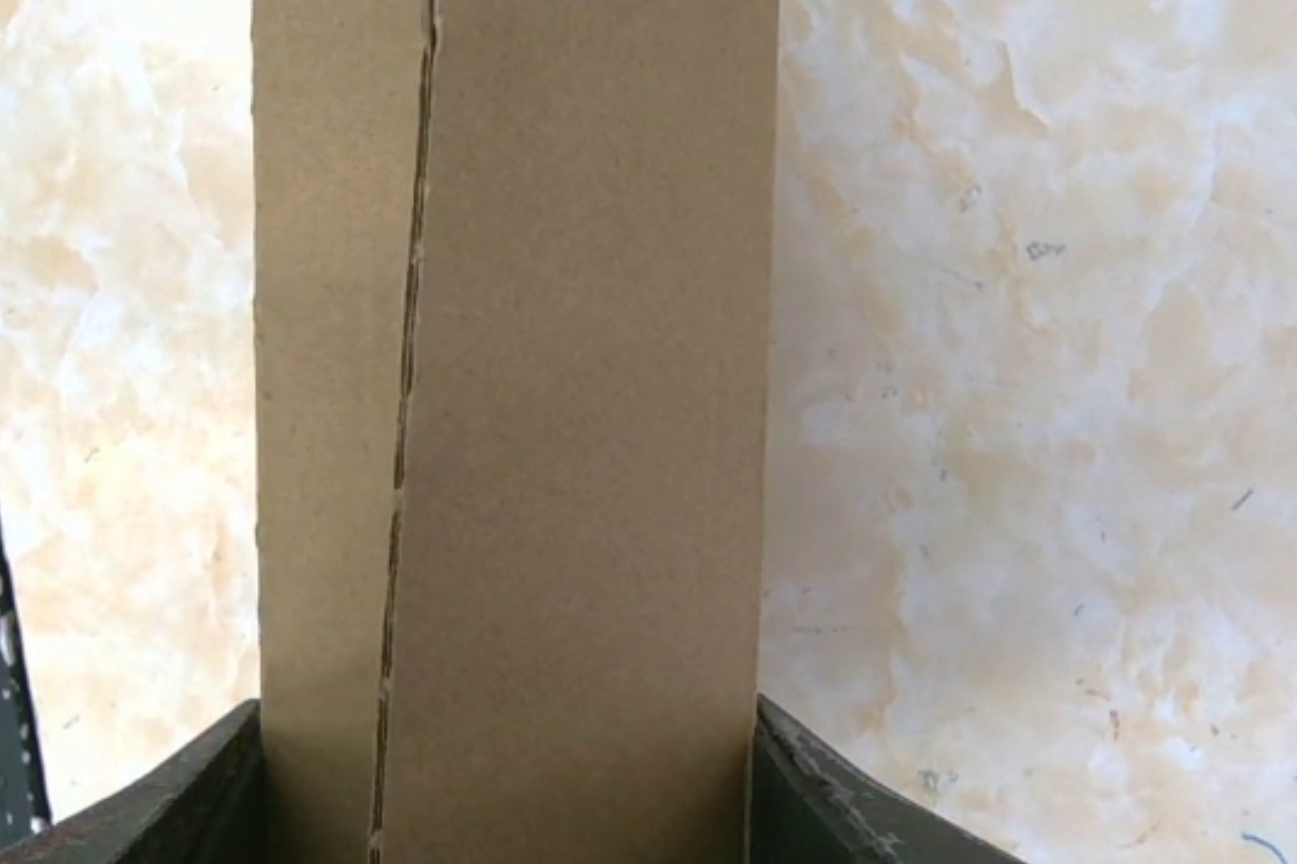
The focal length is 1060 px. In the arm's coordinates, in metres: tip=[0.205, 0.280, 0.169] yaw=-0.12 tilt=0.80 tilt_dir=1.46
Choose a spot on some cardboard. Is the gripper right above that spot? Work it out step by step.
Cardboard: pixel (514, 137)
Spot straight below the gripper: (513, 721)
Error right in the picture ≈ 0.001 m
Error up in the picture ≈ 0.070 m
Picture right, in the arm's axes = (cos(yaw), sin(yaw)) = (cos(-0.12), sin(-0.12)) = (0.993, -0.120)
Picture up, in the arm's axes = (-sin(yaw), cos(yaw)) = (0.120, 0.993)
Move = error right × picture right + error up × picture up = 0.001 × (0.993, -0.120) + 0.070 × (0.120, 0.993) = (0.009, 0.069) m
New position = tip + move = (0.205, 0.280) + (0.009, 0.069) = (0.214, 0.349) m
Length of the move = √(0.009² + 0.069²) = 0.070 m
Lined up (within 0.02 m)? 0.070 ≥ 0.02, so no
